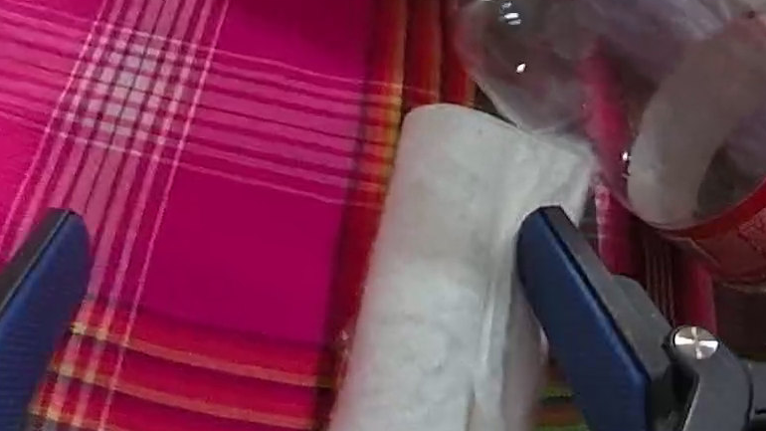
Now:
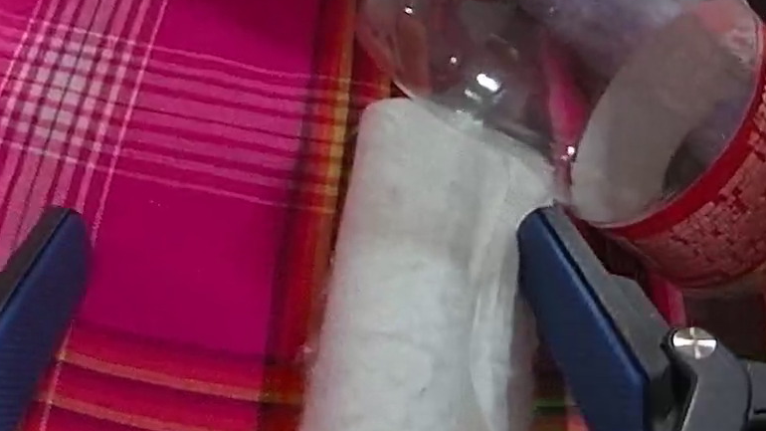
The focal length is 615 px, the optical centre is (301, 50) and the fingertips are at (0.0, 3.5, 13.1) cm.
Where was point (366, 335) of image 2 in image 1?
[388, 316]
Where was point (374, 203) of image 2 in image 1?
[403, 198]
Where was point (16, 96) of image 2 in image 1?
[81, 93]
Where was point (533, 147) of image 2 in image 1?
[574, 151]
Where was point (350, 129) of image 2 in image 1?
[398, 132]
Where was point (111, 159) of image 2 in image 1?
[176, 153]
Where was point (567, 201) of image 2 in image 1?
[624, 201]
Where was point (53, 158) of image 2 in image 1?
[117, 152]
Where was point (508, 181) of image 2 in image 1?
[533, 183]
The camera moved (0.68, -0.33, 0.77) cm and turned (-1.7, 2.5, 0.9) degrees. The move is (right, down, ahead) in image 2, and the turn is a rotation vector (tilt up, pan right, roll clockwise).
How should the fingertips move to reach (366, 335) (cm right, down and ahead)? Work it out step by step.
In image 1: (388, 316)
Lens distortion: noticeable, but triangulation still works here
Without the rotation = (388, 316) rotated by (1.7, -2.5, -0.9) degrees = (364, 292)
Parallax in y = 292 - 335 = -43 px
Pixels from centre = 292 - 50 = 242 px
Depth = (focal length · move down - pixels from centre · move ahead) / parallax = (615 · (-0.33) - 242 · 0.77) / (-43) = (-202.95 - 186.34) / (-43) = -389.29 / (-43) = 9.1 cm
Right of the camera ≈ 1.0 cm
Down from the camera ≈ 4.6 cm
Offset = (right, down, depth) - fingertips = (1.0, 4.6, 9.1) - (0.0, 3.5, 13.1) = (1.0, 1.1, -4.0) cm
Would closing now pinch that exact spot? maybe
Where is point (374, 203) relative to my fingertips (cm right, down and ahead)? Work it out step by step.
In image 1: (403, 198)
Lens distortion: small
Without the rotation = (403, 198) rotated by (1.7, -2.5, -0.9) degrees = (377, 177)
Parallax in y = 177 - 203 = -26 px
Pixels from centre = 177 - 50 = 127 px
Depth = (focal length · move down - pixels from centre · move ahead) / parallax = (615 · (-0.33) - 127 · 0.77) / (-26) = (-202.95 - 97.79) / (-26) = -300.74 / (-26) = 11.6 cm
Right of the camera = (x - centre x) · depth / focal length = (374 - 301) · 11.6 / 615 = 1.4 cm
Down from the camera = (y - centre y) · depth / focal length = (203 - 50) · 11.6 / 615 = 2.9 cm
Offset = (right, down, depth) - fingertips = (1.4, 2.9, 11.6) - (0.0, 3.5, 13.1) = (1.4, -0.6, -1.5) cm
Would closing now pinch that exact spot? yes
